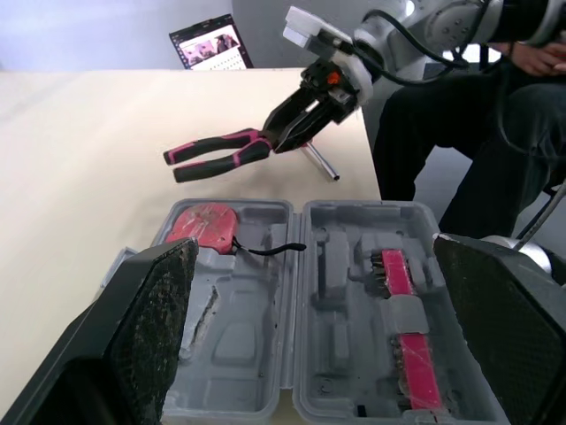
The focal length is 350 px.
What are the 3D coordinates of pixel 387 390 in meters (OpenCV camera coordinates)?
(0.060, 0.107, 0.207)

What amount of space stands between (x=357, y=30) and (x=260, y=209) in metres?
0.195

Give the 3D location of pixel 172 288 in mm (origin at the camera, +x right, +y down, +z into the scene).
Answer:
(-27, 18, 82)

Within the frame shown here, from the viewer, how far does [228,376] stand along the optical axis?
0.716 feet

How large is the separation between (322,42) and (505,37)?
179mm

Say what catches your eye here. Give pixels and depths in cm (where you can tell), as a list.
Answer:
- seated person [495, 106]
- metal shaft [320, 160]: 41.3 cm

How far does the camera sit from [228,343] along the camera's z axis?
0.235 metres

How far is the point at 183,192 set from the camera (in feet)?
1.264

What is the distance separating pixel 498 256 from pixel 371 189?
11.65 inches

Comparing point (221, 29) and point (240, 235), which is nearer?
point (240, 235)

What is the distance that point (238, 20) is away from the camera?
1013 mm

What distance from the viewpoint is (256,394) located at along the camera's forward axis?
0.208 meters

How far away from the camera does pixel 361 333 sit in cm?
23.6

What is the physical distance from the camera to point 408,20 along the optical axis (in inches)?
12.71

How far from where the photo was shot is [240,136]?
0.353 m

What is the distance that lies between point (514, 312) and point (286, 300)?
19.2 centimetres

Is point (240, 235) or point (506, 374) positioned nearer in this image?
point (506, 374)

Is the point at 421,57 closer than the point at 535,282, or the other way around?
the point at 535,282
